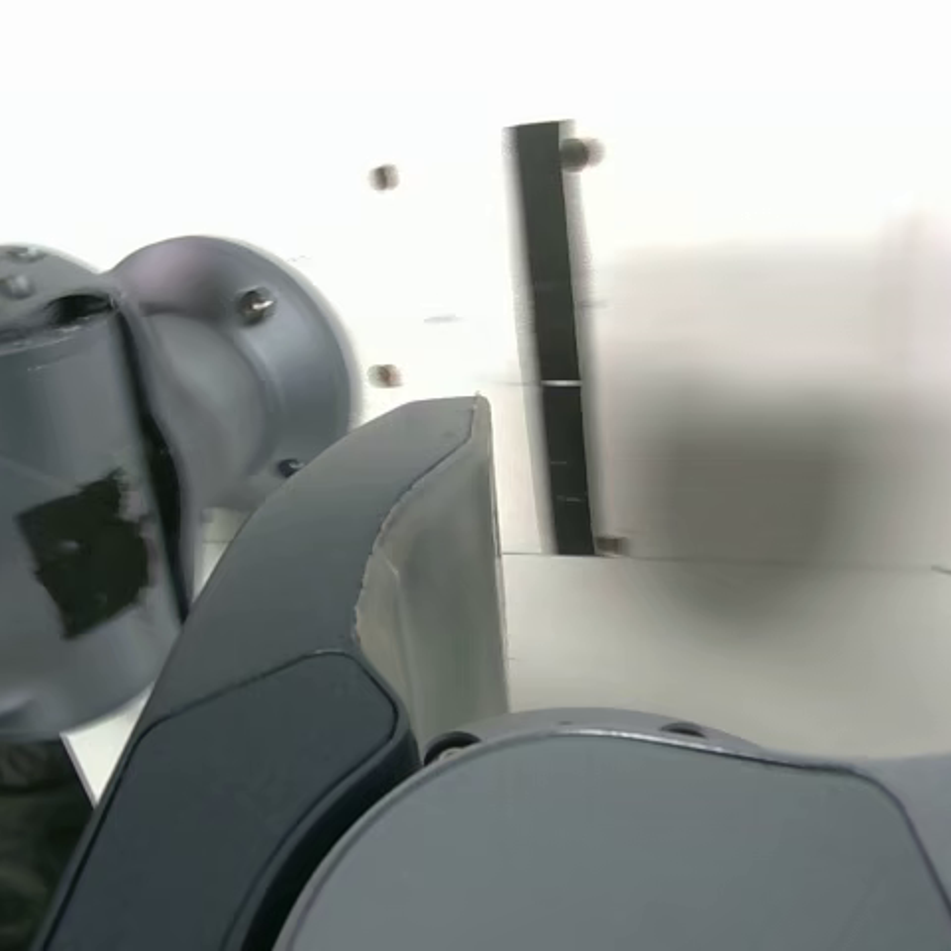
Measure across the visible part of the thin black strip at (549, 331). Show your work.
Real size ≈ 14.8 cm
Endpoints: (534, 125), (566, 554)
Apparent size = sqrt((566 - 534)^2 + (554 - 125)^2) = 430 px
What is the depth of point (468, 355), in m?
0.265
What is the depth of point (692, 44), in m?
0.209
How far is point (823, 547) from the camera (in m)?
0.266
